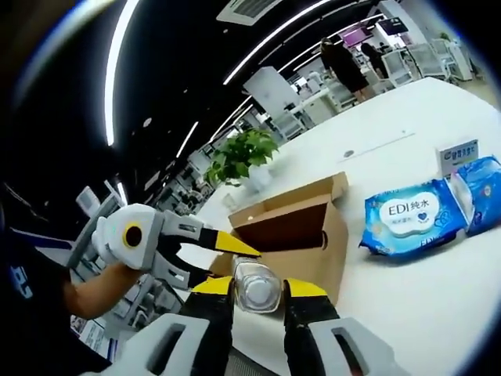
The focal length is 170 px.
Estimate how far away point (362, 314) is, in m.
0.155
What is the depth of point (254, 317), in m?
0.282
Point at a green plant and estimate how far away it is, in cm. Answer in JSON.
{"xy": [251, 148], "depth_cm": 72.2}
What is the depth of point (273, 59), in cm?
415.9
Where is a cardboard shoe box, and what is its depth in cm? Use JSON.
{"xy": [298, 229], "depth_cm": 32.9}
